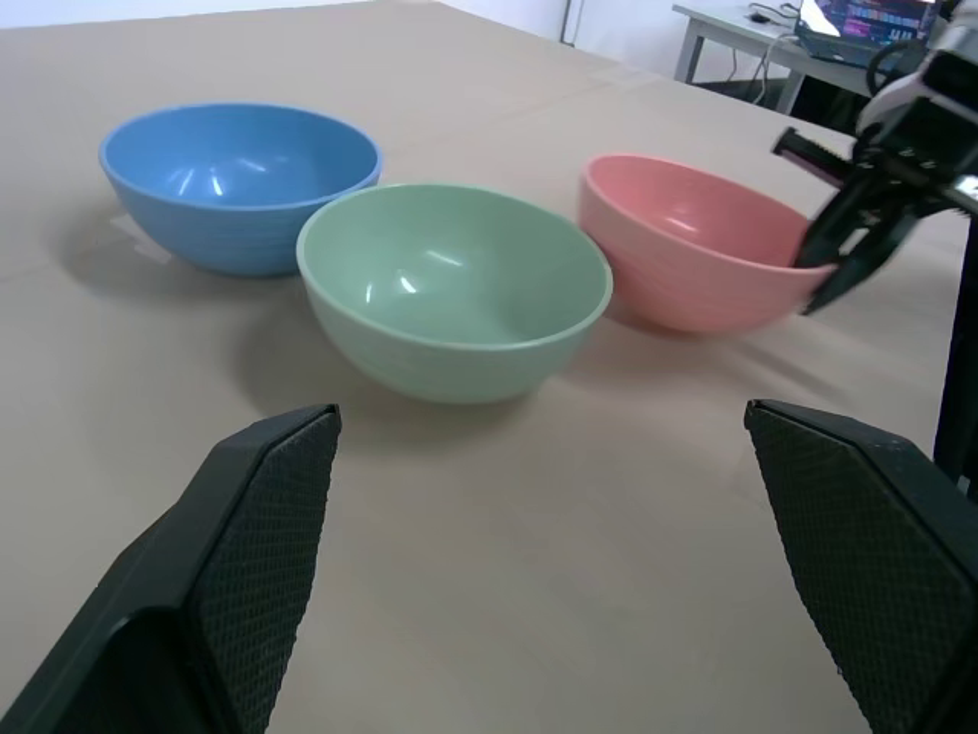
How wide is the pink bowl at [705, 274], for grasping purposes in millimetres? 118
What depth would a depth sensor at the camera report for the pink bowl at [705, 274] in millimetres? 277
